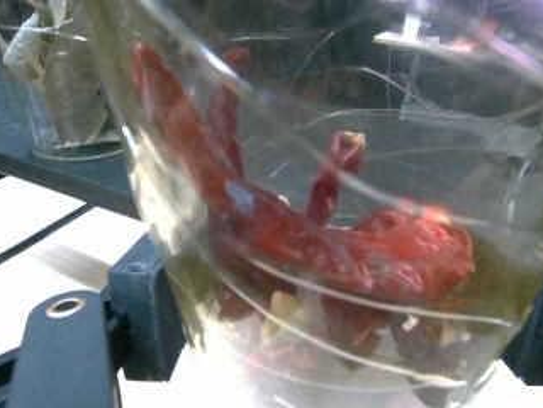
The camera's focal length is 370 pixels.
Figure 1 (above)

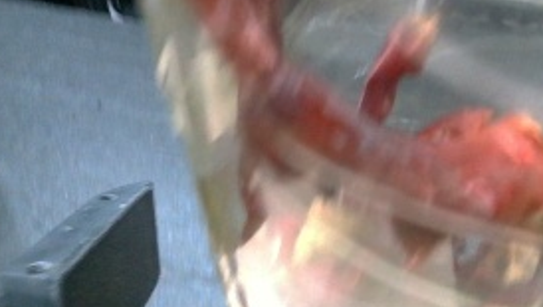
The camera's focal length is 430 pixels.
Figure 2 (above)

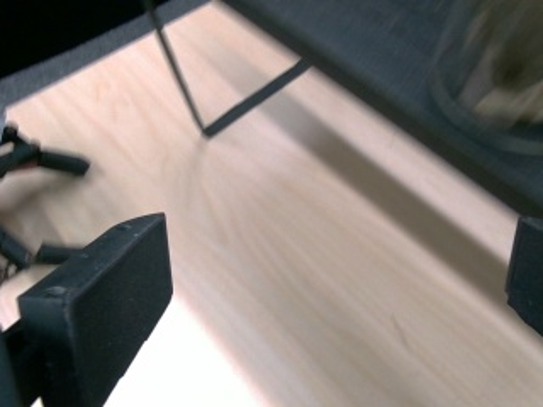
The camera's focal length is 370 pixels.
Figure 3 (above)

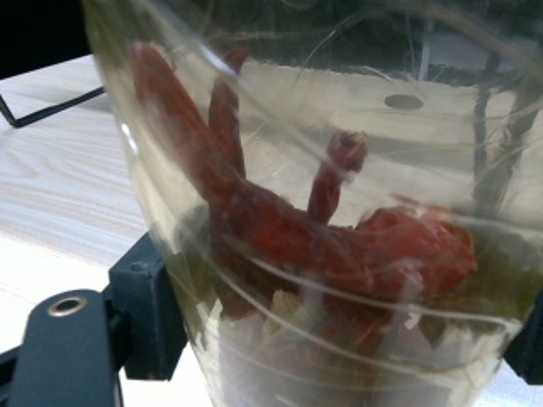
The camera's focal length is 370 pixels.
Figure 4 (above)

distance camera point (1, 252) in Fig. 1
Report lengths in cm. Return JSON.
{"estimate_cm": 47.2}
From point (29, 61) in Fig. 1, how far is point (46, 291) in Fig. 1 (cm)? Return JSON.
{"estimate_cm": 31.0}
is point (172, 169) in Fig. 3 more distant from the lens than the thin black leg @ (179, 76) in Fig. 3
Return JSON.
{"estimate": true}
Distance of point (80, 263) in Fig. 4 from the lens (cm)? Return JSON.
{"estimate_cm": 22.9}
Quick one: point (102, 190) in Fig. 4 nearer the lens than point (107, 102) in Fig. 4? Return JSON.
{"estimate": true}
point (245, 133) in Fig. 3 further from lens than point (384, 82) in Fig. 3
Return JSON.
{"estimate": true}
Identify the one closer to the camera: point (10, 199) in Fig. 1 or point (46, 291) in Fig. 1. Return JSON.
{"estimate": "point (46, 291) in Fig. 1"}
